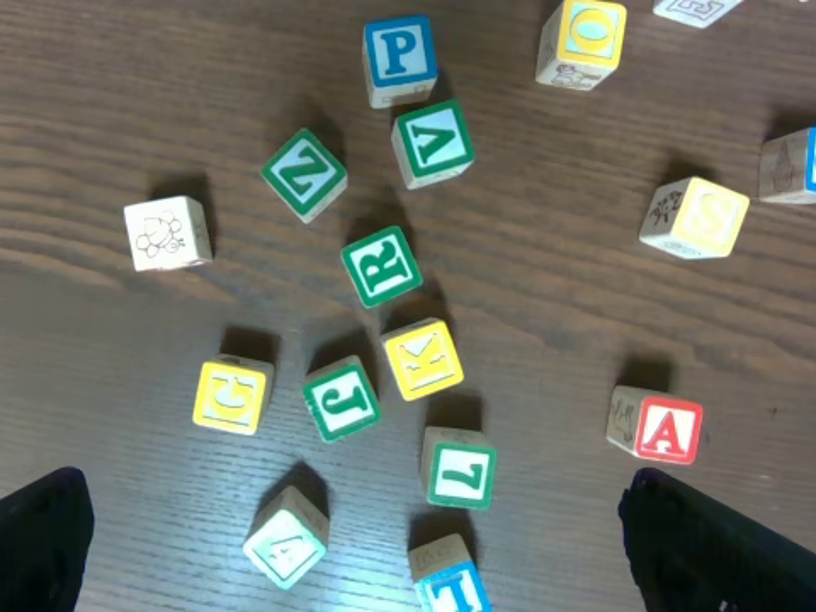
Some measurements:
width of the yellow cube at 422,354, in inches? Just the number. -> 1.2
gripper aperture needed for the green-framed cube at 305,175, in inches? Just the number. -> 1.3
